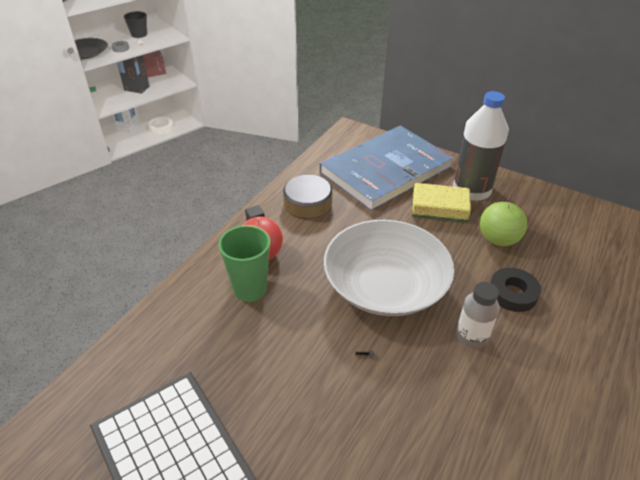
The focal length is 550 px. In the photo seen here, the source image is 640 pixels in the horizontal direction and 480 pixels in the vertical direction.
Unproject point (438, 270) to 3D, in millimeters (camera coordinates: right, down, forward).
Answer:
(176, 45, 824)

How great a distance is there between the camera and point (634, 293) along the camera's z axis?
0.825 meters

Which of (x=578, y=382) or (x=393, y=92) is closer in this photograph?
(x=578, y=382)

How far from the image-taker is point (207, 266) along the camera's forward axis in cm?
86.0

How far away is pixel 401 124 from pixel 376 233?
0.597 m

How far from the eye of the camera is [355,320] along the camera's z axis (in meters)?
0.785

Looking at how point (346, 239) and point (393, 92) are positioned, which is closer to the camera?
point (346, 239)

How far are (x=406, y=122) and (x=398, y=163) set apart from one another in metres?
0.390

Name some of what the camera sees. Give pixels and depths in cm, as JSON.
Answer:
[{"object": "bowl", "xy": [388, 267], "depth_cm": 85.5}, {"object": "cup", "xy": [250, 269], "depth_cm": 75.2}]

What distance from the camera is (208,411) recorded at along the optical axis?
0.665m

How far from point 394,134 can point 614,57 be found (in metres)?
0.434

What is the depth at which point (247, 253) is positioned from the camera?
81.2 cm

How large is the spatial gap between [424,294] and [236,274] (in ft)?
0.894

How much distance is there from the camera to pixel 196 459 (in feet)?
2.041

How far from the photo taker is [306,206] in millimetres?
919

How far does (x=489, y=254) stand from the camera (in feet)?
2.897

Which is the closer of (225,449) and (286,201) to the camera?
(225,449)

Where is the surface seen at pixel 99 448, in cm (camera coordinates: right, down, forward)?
(-25.2, 23.8, 63.3)
